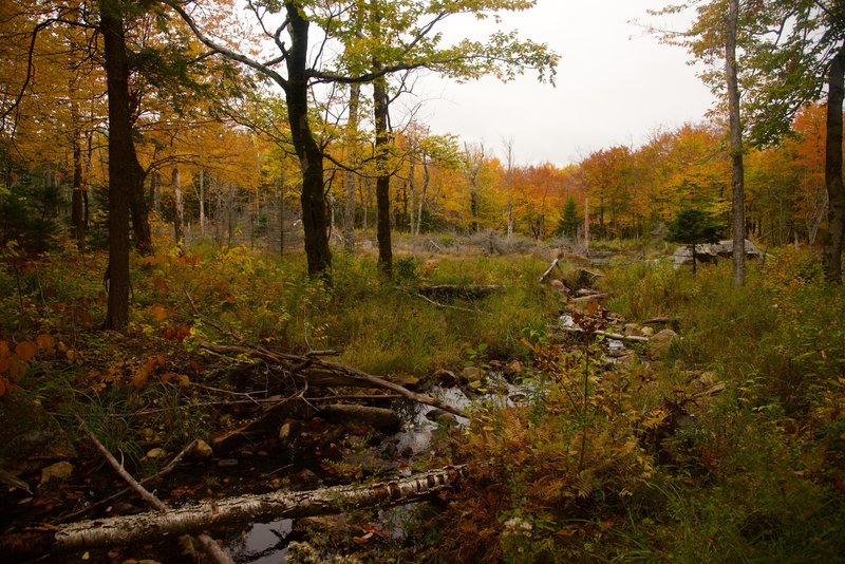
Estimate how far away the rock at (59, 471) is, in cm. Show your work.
Edge pixels: (40, 475), (73, 468)
Physical span ≈ 29.6 cm
Span in pixels = √((73 - 40)² + (475 - 468)²) = 34 px
Focal length ≈ 390 px
Depth = focal length × physical span / span in pixels = 390 × 29.6 / 34 = 339.5 cm
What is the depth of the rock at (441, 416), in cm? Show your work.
Edge pixels: (424, 415), (457, 419)
Physical span ≈ 40.6 cm
Span in pixels = √((457 - 424)² + (419 - 415)²) = 33 px
Depth = focal length × physical span / span in pixels = 390 × 40.6 / 33 = 479.8 cm
